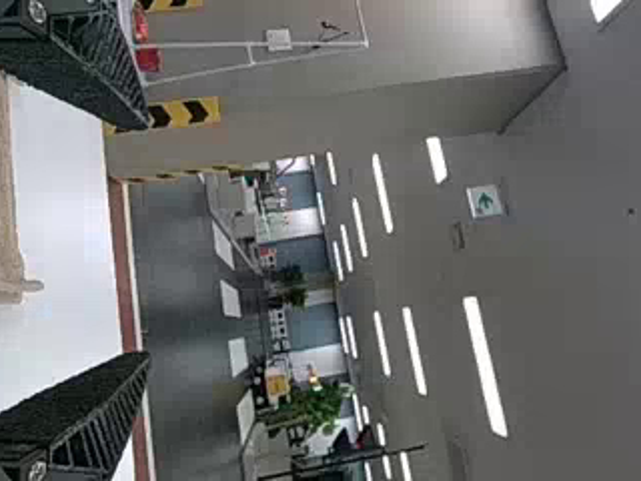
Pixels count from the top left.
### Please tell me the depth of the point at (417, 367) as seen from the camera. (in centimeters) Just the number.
630

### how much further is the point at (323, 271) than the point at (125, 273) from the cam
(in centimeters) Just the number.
1054

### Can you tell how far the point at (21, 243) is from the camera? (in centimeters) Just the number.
37

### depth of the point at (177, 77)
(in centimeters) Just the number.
214

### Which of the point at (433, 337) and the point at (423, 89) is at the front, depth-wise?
point at (423, 89)

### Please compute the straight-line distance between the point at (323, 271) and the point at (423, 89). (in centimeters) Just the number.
1114

